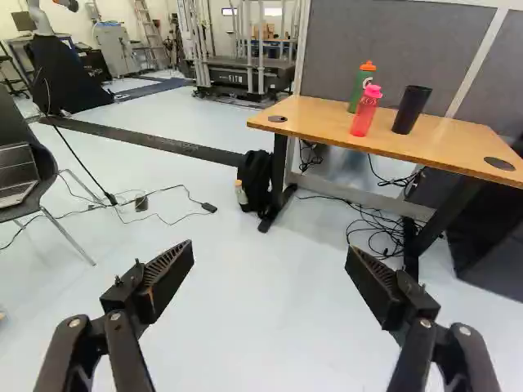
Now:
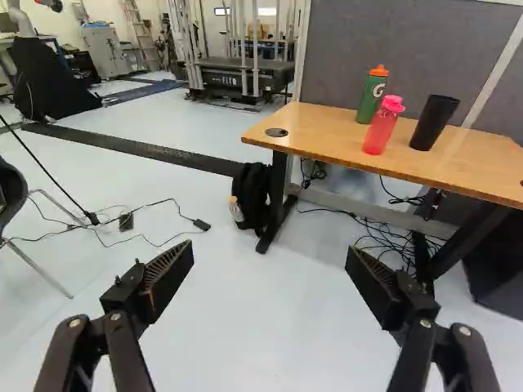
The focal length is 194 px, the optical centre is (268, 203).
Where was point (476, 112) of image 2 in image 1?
[457, 104]
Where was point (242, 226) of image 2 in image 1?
[246, 208]
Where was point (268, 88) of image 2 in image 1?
[272, 86]
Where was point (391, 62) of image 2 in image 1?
[379, 59]
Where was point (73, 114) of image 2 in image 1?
[87, 109]
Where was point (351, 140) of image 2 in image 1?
[341, 126]
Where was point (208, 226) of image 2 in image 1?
[215, 209]
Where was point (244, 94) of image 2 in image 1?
[250, 91]
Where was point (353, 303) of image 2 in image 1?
[344, 274]
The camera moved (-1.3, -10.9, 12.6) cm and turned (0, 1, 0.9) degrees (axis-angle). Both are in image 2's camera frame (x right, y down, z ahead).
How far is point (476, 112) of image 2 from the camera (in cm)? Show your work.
Same point in image 1: (457, 104)
Lens distortion: too large to triangulate
Estimated depth ≈ 87.5 cm
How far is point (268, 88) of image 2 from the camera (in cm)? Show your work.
Same point in image 1: (272, 86)
Lens distortion: small
With the camera's turn undone = (272, 86) rotated by (0, -1, -0.9) degrees = (267, 86)
Parallax in y = 86 − 88 = -2 px, too small to triangulate
Estimated depth ≈ 284.2 cm
